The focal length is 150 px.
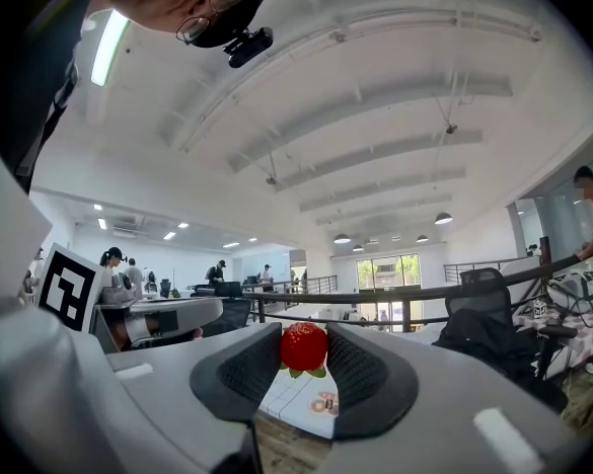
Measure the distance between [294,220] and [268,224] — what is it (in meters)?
1.381

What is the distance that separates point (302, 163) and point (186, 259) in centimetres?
631.9

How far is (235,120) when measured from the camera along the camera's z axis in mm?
2156

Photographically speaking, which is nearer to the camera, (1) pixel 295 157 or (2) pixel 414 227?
(1) pixel 295 157

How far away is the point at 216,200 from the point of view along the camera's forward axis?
2965 mm

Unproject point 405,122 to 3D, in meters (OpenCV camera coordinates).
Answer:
(2.062, -2.262, 2.153)

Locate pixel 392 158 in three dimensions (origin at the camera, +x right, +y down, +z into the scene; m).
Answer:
(2.349, -1.981, 3.164)

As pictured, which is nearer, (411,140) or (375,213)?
(411,140)

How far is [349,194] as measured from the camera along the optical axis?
478.6cm

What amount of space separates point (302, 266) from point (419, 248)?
499.5 centimetres

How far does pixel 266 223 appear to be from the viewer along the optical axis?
414.9cm

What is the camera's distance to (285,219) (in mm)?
4932

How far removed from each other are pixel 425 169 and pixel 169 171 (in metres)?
6.031

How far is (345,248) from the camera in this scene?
684.4 centimetres

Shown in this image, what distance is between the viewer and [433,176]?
3416 mm

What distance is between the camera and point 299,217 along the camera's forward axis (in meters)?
5.680

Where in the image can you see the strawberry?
(304, 345)

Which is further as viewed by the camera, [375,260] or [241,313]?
[375,260]
